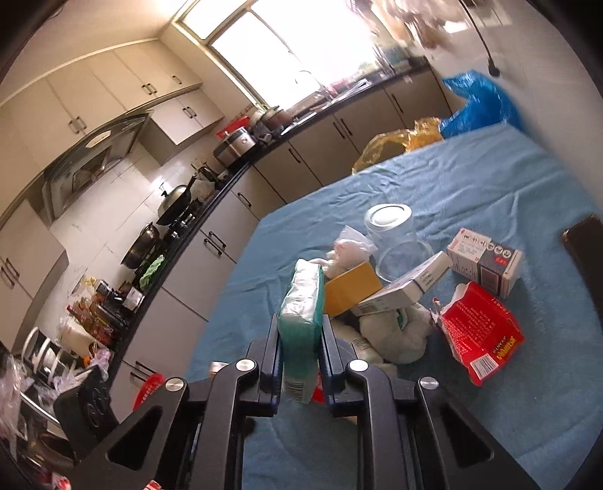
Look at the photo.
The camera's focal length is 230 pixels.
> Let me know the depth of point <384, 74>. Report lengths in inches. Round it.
Roughly 47 inches.
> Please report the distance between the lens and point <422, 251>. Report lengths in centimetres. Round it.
Roughly 25 centimetres.
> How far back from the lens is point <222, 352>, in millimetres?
Roughly 358 millimetres.
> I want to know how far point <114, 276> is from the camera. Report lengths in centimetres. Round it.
Roughly 114 centimetres.
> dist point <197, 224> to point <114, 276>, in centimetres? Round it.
Roughly 69 centimetres.
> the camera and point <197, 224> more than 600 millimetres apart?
Yep.
